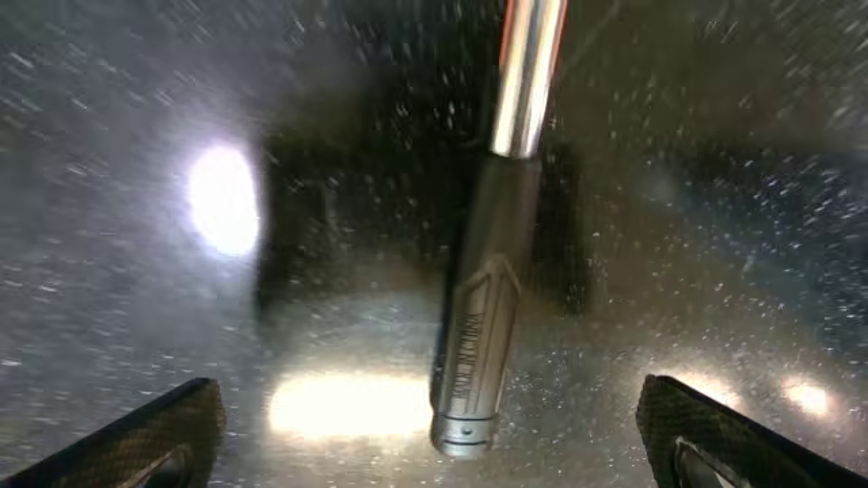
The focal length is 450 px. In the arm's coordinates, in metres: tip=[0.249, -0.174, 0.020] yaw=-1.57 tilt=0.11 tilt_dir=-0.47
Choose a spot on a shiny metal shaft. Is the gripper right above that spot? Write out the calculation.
Shiny metal shaft: pixel (528, 68)
Going straight down, the gripper lands at: (430, 333)
Error right in the picture ~ 0.018 m
Error up in the picture ~ 0.066 m
Picture right, in the arm's axes = (cos(yaw), sin(yaw)) = (cos(-1.57), sin(-1.57)) = (0.001, -1.000)
Picture up, in the arm's axes = (-sin(yaw), cos(yaw)) = (1.000, 0.001)
Move = error right * picture right + error up * picture up = 0.018 * (0.001, -1.000) + 0.066 * (1.000, 0.001) = (0.066, -0.018) m
Target = tip + move = (0.249, -0.174) + (0.066, -0.018) = (0.315, -0.192) m
Distance to move = sqrt(0.066**2 + (-0.018)**2) = 0.068 m
Lined up (within 0.02 m)? 0.068 >= 0.02, so no
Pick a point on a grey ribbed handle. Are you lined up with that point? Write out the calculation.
Grey ribbed handle: pixel (478, 319)
Going straight down, the gripper lands at: (430, 333)
Error right in the picture ~ 0.011 m
Error up in the picture ~ 0.009 m
Picture right, in the arm's axes = (cos(yaw), sin(yaw)) = (cos(-1.57), sin(-1.57)) = (0.001, -1.000)
Picture up, in the arm's axes = (-sin(yaw), cos(yaw)) = (1.000, 0.001)
Move = error right * picture right + error up * picture up = 0.011 * (0.001, -1.000) + 0.009 * (1.000, 0.001) = (0.009, -0.011) m
Target = tip + move = (0.249, -0.174) + (0.009, -0.011) = (0.258, -0.185) m
Distance to move = sqrt(0.009**2 + (-0.011)**2) = 0.014 m
Lined up (within 0.02 m)? 0.014 < 0.02, so yes
